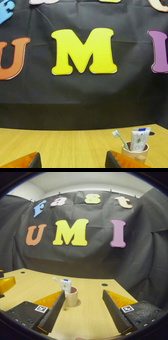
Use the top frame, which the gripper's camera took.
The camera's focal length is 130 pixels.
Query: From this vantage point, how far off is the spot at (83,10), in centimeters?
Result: In camera coordinates, the spot at (83,10) has a depth of 60.4 cm.
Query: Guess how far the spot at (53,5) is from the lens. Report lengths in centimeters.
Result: The spot at (53,5) lies at roughly 59.7 cm from the camera.
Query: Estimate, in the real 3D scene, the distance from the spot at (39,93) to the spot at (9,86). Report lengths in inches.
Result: Going straight from the spot at (39,93) to the spot at (9,86) covers 6.5 in.
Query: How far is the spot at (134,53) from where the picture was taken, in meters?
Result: From where the picture was taken, the spot at (134,53) is about 0.593 m away.
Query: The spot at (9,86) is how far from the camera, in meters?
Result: The estimated depth of the spot at (9,86) from the camera is 0.557 m.
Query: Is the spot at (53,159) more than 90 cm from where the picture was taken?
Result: no
